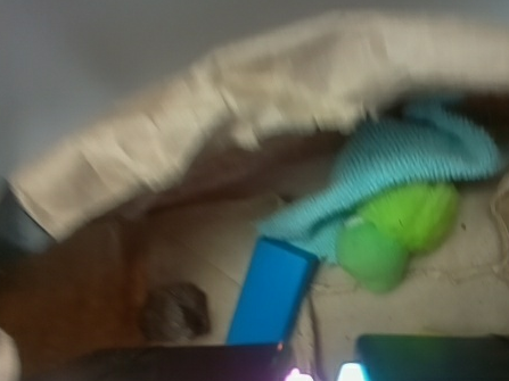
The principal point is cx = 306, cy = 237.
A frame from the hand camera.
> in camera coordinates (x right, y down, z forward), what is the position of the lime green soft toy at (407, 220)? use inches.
(1.9, -0.3, 7.3)
